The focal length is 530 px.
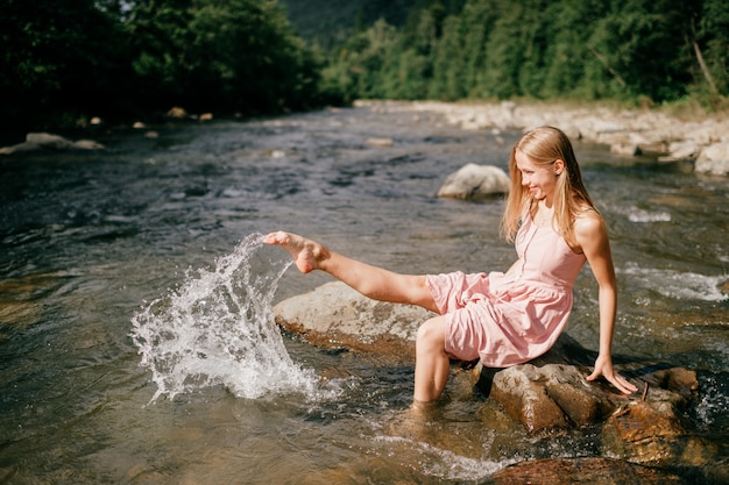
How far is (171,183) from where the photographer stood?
1187 cm

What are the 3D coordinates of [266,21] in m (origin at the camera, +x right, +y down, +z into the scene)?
(-8.03, -18.05, 43.16)

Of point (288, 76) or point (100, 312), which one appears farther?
point (288, 76)

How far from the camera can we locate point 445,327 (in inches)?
121

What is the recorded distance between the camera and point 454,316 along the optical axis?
3133mm

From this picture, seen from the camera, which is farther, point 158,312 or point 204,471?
point 158,312

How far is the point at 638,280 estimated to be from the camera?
5738 millimetres

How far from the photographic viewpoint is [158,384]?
3643mm

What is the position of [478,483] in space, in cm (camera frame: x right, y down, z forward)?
(57, 120, 263)

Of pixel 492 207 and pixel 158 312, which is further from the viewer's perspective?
pixel 492 207

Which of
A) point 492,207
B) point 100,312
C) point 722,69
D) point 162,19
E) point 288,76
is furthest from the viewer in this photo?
point 288,76

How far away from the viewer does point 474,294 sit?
335 cm

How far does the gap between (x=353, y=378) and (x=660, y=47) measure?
3388 centimetres

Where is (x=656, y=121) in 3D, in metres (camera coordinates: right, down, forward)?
(13.41, -5.57, 24.33)

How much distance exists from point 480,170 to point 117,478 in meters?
9.15

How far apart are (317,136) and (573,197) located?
20578 millimetres

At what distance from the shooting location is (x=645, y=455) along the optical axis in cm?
272

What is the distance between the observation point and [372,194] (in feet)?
35.5

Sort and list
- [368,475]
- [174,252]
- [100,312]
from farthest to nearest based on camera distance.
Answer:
1. [174,252]
2. [100,312]
3. [368,475]

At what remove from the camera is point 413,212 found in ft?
30.4

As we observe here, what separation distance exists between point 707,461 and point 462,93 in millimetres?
72702

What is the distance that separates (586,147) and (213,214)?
14.6 metres

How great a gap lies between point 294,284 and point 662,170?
36.6 feet
